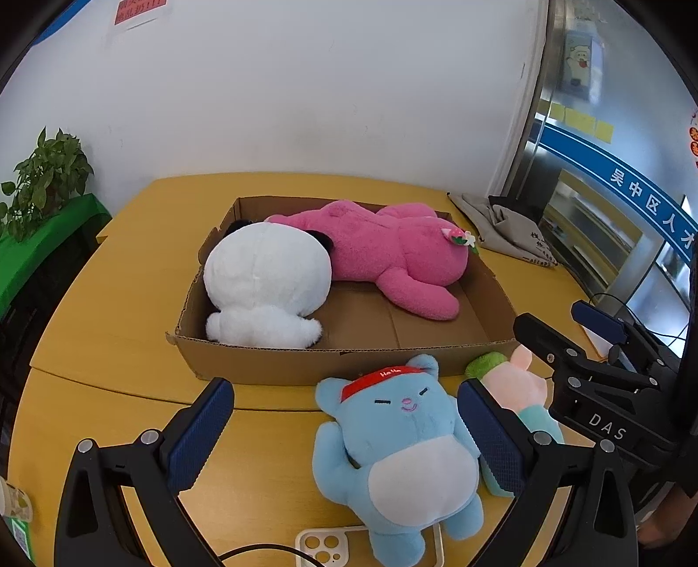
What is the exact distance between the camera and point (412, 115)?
0.766 meters

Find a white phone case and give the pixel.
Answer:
(323,547)

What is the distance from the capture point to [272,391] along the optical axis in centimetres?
29.6

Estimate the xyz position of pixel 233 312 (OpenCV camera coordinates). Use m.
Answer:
(-0.127, 0.031, 0.277)

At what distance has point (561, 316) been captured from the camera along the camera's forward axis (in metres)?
0.506

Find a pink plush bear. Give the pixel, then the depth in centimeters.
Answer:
(385,252), 40.7 centimeters

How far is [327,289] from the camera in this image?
1.115ft

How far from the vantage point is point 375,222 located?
423 mm

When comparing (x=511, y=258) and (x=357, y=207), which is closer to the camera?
(x=357, y=207)

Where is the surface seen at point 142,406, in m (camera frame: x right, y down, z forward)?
(-0.258, 0.148, 0.236)

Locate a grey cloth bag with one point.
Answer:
[503,226]

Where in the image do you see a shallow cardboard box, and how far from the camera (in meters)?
[306,364], 0.268 meters

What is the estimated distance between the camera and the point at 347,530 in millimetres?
183

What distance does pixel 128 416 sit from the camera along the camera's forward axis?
21.9cm

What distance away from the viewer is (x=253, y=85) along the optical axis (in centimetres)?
63.2

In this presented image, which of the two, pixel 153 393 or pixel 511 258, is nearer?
pixel 153 393

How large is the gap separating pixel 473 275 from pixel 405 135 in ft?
1.996

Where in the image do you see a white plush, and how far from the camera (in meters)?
(266, 279), 0.279 meters

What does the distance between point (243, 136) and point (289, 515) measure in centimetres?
95.0

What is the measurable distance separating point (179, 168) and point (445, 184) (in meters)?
0.992

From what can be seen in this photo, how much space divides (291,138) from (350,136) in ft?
0.628

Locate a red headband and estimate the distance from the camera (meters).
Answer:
[379, 378], 0.246 meters

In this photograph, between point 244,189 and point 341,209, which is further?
point 244,189
